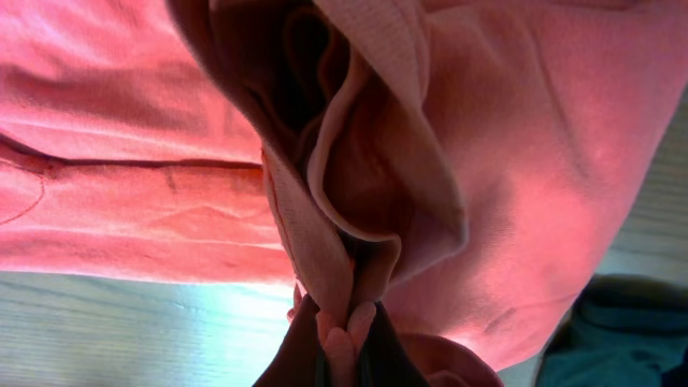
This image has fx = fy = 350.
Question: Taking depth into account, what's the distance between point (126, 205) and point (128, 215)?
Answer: 0.005 m

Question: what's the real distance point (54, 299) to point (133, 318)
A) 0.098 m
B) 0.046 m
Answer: B)

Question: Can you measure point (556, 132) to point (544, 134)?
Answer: 0.006 m

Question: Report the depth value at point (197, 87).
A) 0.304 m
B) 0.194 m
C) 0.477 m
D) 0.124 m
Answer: D)

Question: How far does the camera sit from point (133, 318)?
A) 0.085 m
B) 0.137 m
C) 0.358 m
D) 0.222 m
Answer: D)

